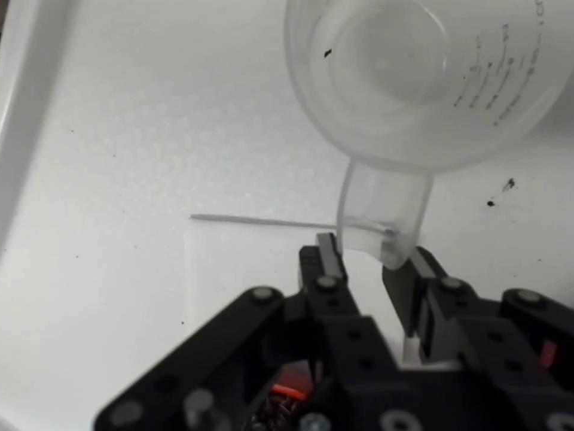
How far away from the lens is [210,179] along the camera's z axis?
28.5 centimetres

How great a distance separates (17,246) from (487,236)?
34.3cm

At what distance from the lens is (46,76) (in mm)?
289

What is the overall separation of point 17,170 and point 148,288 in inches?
5.08

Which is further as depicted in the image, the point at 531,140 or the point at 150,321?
the point at 150,321

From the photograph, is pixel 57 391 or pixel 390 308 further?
pixel 57 391

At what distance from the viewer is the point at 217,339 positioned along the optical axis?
0.10 meters

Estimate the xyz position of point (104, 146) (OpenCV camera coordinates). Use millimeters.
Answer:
(-125, -47, 299)

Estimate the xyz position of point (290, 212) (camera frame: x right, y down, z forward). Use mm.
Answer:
(2, -2, 277)

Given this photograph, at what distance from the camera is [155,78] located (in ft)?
0.90

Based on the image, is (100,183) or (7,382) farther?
(7,382)

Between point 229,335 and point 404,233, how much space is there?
81 mm

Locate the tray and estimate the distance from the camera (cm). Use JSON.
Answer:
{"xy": [124, 149], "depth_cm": 29.6}

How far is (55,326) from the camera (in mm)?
363

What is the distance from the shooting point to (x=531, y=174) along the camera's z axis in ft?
0.77

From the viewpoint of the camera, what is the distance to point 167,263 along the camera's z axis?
1.029 ft

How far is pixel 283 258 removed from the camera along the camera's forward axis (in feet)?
0.94

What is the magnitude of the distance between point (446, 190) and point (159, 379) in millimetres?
202
